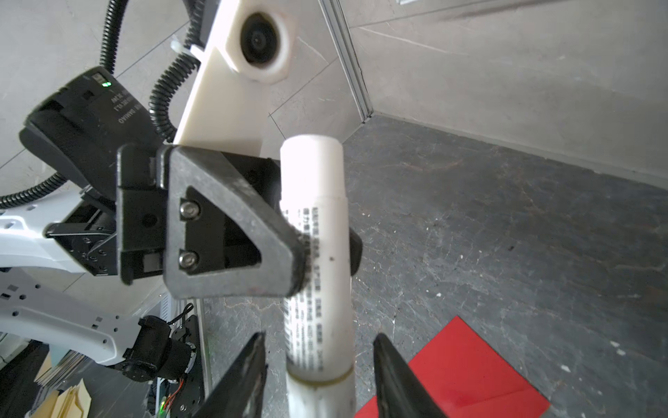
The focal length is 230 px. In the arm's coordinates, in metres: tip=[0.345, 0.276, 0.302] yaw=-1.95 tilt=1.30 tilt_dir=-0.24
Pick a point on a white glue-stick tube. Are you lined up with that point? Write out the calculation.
White glue-stick tube: at (314, 201)
Going straight down, the gripper lands at: (316, 342)
Offset right in the picture ≈ 0.021 m
Offset up in the picture ≈ 0.022 m
Picture right, in the arm's axes = (cos(yaw), sin(yaw)) = (cos(-1.95), sin(-1.95)) = (-0.370, -0.929)
Picture up, in the arm's axes = (-sin(yaw), cos(yaw)) = (0.929, -0.370)
Move = offset right · picture right + offset up · picture up = 0.021 · (-0.370, -0.929) + 0.022 · (0.929, -0.370) = (0.013, -0.028) m
New position = tip + move = (0.345, 0.276) + (0.013, -0.028) = (0.358, 0.248) m
Length of the move = √(0.013² + (-0.028)²) = 0.031 m
Lined up (within 0.02 m)? 0.031 ≥ 0.02, so no
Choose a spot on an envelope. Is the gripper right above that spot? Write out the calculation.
Envelope: at (474, 385)
Going straight down, the gripper lands at: (316, 342)
Offset right in the picture ≈ 0.072 m
Offset up in the picture ≈ 0.029 m (as if seen from straight overhead; perspective puts the point's pixel below the landing spot)
Picture right, in the arm's axes = (cos(yaw), sin(yaw)) = (cos(-1.95), sin(-1.95)) = (-0.370, -0.929)
Picture up, in the arm's axes = (-sin(yaw), cos(yaw)) = (0.929, -0.370)
Move = offset right · picture right + offset up · picture up = 0.072 · (-0.370, -0.929) + 0.029 · (0.929, -0.370) = (0.000, -0.078) m
New position = tip + move = (0.345, 0.276) + (0.000, -0.078) = (0.345, 0.198) m
Length of the move = √(0.000² + (-0.078)²) = 0.078 m
Lined up (within 0.02 m)? 0.078 ≥ 0.02, so no
